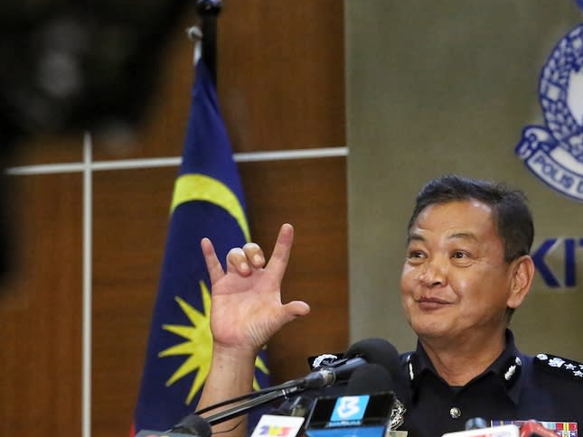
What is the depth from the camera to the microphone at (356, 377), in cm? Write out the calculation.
Edge pixels: (308, 363), (401, 363)
Physical span across the view: about 10.9 cm
Span in pixels = 401 - 308 = 93 px
Focal length: about 4750 px
Distance = focal length * physical span / span in pixels = 4750 * 10.9 / 93 = 556.7 cm
